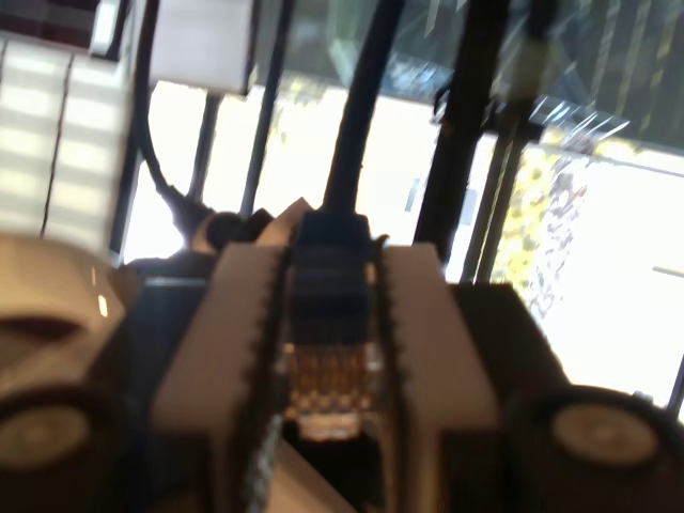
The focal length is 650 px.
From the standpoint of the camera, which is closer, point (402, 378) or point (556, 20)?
point (402, 378)

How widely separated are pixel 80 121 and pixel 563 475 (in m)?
2.56

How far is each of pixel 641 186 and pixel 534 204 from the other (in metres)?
0.45

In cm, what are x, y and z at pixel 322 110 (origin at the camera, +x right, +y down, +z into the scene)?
(-7.1, -62.0, 269.4)

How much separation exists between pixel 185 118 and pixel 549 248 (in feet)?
5.63

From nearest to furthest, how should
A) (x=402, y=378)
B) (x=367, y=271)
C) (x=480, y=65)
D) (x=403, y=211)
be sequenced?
(x=402, y=378), (x=367, y=271), (x=480, y=65), (x=403, y=211)

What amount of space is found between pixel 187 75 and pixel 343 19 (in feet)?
2.82

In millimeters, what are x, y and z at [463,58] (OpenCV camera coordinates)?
(407, -664, 2149)

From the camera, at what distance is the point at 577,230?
2.96 m

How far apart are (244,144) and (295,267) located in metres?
2.61

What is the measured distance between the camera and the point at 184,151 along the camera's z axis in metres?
2.52

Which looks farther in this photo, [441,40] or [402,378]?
[441,40]

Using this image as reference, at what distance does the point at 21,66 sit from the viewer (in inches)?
94.32

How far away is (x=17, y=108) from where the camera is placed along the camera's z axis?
2430 millimetres

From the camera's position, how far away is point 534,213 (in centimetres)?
299.3

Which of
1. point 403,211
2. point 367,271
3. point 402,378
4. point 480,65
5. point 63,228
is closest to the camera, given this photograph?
point 402,378

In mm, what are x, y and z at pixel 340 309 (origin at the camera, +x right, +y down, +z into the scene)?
(0, 8, 102)

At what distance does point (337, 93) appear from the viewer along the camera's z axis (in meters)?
2.67

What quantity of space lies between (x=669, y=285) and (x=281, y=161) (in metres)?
1.79

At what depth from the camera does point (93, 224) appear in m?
2.44

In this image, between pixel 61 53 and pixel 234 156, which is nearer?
pixel 61 53

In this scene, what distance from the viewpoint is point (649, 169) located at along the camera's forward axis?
9.152ft

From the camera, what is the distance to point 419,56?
8.602 feet
